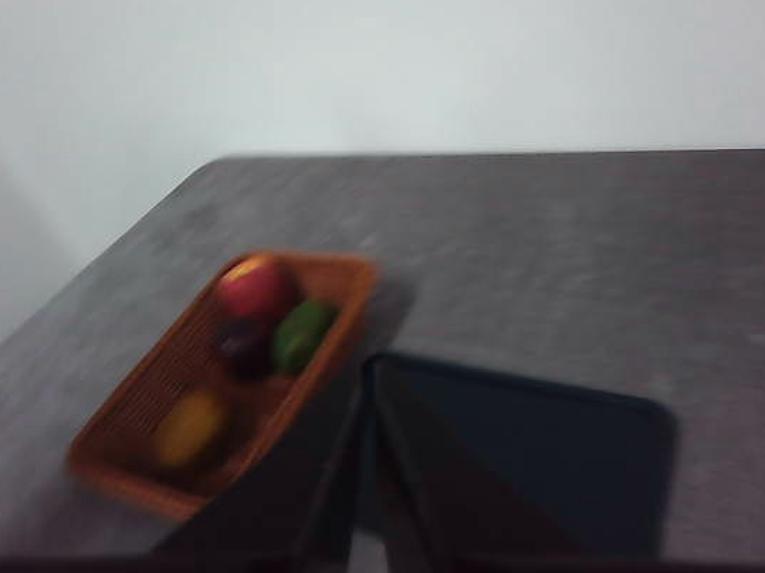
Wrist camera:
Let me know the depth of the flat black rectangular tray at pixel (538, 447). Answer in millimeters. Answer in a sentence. The flat black rectangular tray at pixel (538, 447) has a depth from the camera of 489 millimeters.
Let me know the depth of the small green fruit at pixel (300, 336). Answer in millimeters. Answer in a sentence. The small green fruit at pixel (300, 336) has a depth from the camera of 583 millimeters.
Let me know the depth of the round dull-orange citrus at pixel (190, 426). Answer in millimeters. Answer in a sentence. The round dull-orange citrus at pixel (190, 426) has a depth from the camera of 539 millimeters.
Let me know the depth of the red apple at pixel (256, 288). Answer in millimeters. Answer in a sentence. The red apple at pixel (256, 288) has a depth from the camera of 639 millimeters.
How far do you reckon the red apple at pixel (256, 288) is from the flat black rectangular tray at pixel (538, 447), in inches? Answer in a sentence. The real-world distance between the red apple at pixel (256, 288) and the flat black rectangular tray at pixel (538, 447) is approximately 11.9 inches.
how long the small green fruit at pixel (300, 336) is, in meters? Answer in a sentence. Physically, the small green fruit at pixel (300, 336) is about 0.074 meters in length.
